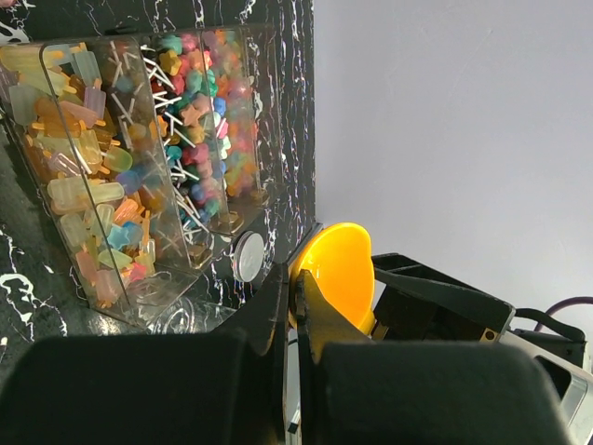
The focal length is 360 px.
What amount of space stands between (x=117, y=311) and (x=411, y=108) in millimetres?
686

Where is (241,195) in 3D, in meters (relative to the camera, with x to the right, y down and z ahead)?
(-0.081, -0.039, 0.537)

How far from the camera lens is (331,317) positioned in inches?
3.62

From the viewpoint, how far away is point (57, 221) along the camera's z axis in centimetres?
29.2

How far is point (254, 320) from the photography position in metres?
0.088

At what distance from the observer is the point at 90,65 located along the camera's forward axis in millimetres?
290

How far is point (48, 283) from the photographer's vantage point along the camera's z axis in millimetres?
298

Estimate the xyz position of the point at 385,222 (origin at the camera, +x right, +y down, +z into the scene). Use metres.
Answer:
(0.225, -0.001, 0.912)

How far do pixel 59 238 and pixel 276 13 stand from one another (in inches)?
18.90

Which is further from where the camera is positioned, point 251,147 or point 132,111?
point 251,147

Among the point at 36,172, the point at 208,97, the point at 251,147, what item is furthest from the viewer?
the point at 251,147

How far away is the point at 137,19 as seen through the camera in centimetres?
33.9

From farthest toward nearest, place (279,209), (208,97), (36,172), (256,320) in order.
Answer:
(279,209) > (208,97) > (36,172) > (256,320)

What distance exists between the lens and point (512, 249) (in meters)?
0.813

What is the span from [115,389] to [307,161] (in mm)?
809

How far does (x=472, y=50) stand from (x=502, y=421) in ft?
2.661

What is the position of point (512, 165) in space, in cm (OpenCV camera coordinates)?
(44.5, -11.8, 74.0)

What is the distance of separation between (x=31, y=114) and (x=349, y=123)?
676 millimetres

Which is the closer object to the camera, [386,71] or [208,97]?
[208,97]

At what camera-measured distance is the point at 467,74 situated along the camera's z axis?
0.710 metres

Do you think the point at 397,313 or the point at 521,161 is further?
the point at 521,161

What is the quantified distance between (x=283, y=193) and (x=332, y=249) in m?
0.569

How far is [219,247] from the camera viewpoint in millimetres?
439
